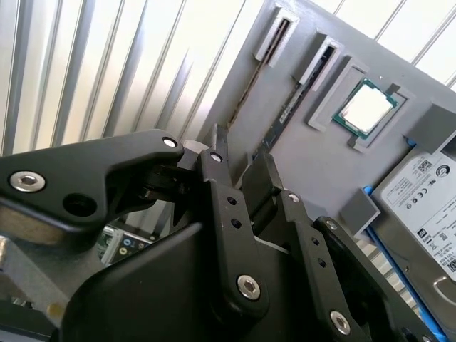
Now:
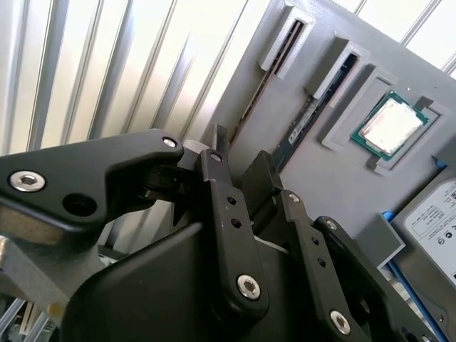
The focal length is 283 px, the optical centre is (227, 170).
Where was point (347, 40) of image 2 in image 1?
[325, 35]
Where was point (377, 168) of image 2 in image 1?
[356, 146]
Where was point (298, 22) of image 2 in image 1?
[285, 20]
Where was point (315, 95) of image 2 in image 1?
[300, 81]
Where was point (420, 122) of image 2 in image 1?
[391, 105]
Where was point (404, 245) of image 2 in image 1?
[379, 212]
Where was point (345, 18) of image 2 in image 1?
[325, 17]
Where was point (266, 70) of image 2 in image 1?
[260, 60]
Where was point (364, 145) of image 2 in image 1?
[344, 125]
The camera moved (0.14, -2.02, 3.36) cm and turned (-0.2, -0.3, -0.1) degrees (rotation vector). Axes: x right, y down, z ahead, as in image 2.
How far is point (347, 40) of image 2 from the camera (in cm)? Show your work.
Match in image 1: (325, 35)
Lens distortion: small
Corrected for the turn = (325, 35) rotated by (0.2, 0.3, 0.1) degrees = (327, 34)
Shift in x = 327 - 347 = -20 px
Pixels from centre = 327 - 227 = 100 px
Depth = (focal length × move right - pixels from centre × move ahead) / shift = (283 × 0.14 - 100 × 3.36) / (-20) = (39.62 - 336) / (-20) = -296.38 / (-20) = 14.8 cm
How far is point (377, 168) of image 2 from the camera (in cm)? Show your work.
Match in image 1: (356, 146)
Lens distortion: small
Corrected for the turn = (356, 146) rotated by (0.2, 0.3, 0.1) degrees = (358, 145)
Shift in y = 145 - 168 = -23 px
Pixels from centre = 145 - 170 = -25 px
Depth = (focal length × move down - pixels from centre × move ahead) / shift = (283 × (-2.02) - (-25) × 3.36) / (-23) = (-571.66 - (-84)) / (-23) = -487.66 / (-23) = 21.2 cm
